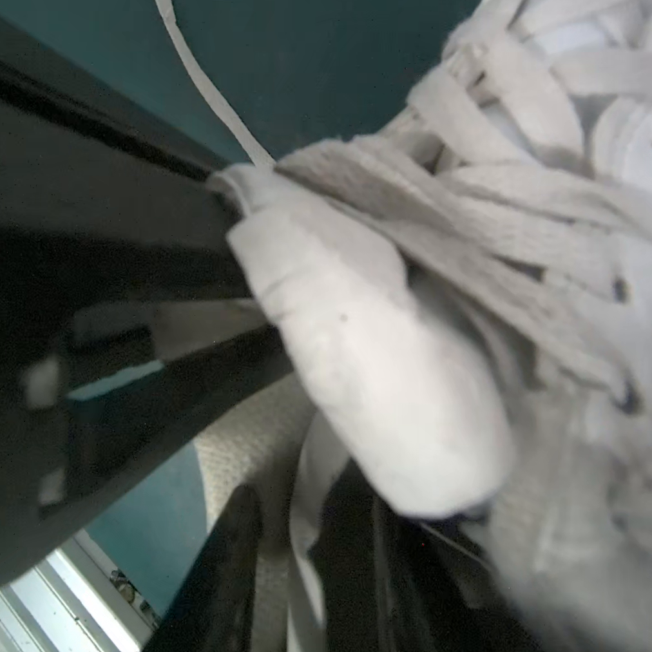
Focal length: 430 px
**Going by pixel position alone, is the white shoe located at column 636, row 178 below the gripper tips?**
No.

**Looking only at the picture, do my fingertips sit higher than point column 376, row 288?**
No.

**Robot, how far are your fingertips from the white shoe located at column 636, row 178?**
8.3 centimetres.

